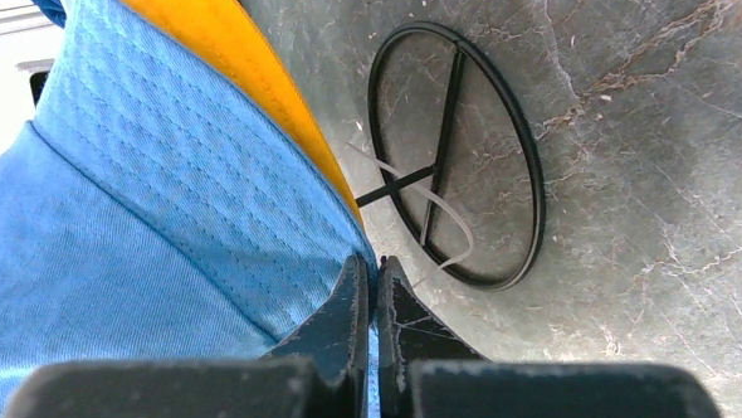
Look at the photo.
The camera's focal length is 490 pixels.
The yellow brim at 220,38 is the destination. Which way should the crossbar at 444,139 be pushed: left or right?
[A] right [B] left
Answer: B
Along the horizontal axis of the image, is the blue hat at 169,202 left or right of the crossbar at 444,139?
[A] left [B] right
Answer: A
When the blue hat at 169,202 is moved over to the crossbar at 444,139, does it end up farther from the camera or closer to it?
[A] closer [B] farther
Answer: B
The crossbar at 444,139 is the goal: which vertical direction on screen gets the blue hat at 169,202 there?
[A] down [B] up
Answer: B
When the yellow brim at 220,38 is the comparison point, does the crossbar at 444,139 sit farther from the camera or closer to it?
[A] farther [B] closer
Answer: A
